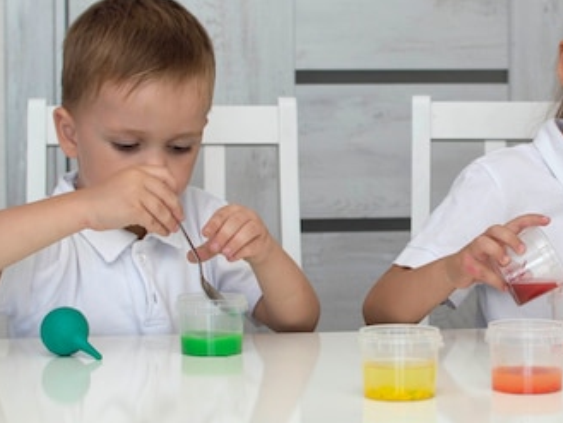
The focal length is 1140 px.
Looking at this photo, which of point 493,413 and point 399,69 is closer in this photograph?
point 493,413

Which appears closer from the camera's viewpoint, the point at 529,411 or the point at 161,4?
the point at 529,411

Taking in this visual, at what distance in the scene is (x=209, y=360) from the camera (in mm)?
1200

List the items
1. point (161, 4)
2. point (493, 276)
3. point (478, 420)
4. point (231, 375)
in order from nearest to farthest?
point (478, 420) → point (231, 375) → point (493, 276) → point (161, 4)

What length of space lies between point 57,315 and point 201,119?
1.28ft

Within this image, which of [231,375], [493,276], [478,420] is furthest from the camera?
[493,276]

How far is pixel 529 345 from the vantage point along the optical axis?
99 cm

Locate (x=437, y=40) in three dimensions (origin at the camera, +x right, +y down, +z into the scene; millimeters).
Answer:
(355, -391, 2580)

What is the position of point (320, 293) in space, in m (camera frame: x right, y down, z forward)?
(0.09, 0.18, 2.57)

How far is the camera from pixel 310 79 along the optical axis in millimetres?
2568

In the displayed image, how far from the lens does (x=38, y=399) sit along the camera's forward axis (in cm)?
100

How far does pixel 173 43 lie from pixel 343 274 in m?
1.13

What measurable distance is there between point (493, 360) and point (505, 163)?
0.71m

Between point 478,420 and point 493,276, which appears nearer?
point 478,420

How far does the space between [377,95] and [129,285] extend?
1136 millimetres

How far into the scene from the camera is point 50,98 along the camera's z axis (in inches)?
96.7

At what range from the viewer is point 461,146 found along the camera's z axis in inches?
102

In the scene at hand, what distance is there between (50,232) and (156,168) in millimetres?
144

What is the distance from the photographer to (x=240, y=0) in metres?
2.53

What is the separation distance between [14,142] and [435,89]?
94 cm

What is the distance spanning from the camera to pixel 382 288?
1599mm

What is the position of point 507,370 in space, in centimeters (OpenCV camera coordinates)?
(20, 14, 100)

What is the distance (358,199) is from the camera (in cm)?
257
